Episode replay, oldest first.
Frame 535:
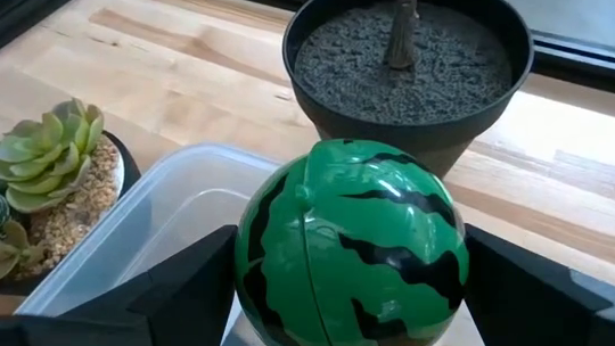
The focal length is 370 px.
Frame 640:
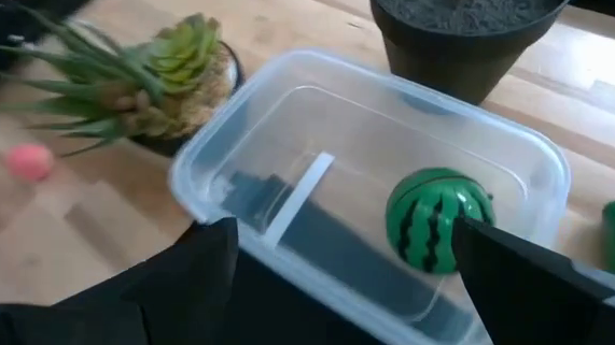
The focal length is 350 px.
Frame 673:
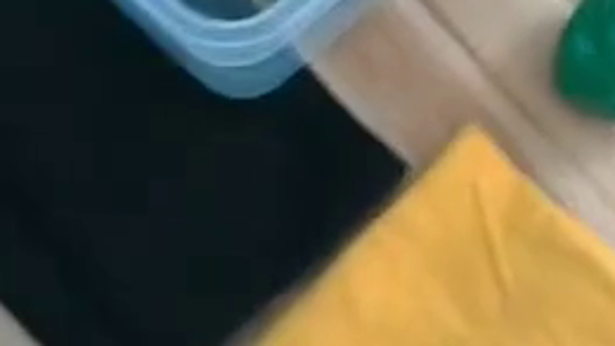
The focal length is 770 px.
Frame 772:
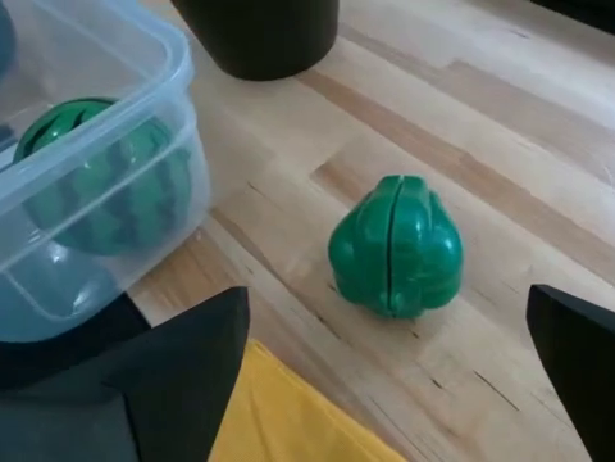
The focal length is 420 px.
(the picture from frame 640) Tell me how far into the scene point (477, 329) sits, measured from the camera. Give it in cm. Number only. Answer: 14.6
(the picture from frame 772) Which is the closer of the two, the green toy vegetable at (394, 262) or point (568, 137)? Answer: green toy vegetable at (394, 262)
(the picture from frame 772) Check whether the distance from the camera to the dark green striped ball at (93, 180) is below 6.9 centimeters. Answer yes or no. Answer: No.
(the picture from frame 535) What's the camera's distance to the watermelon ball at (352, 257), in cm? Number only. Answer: 7.5
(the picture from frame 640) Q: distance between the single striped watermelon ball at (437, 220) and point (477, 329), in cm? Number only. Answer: 5.3
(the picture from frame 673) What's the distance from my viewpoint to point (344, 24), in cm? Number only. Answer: 30.5
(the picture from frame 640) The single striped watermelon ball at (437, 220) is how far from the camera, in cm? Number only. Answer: 17.7
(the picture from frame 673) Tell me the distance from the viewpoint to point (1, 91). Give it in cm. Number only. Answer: 29.5
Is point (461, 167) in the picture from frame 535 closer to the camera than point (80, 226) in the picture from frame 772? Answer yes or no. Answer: No.
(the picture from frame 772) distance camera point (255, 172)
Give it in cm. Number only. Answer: 21.7
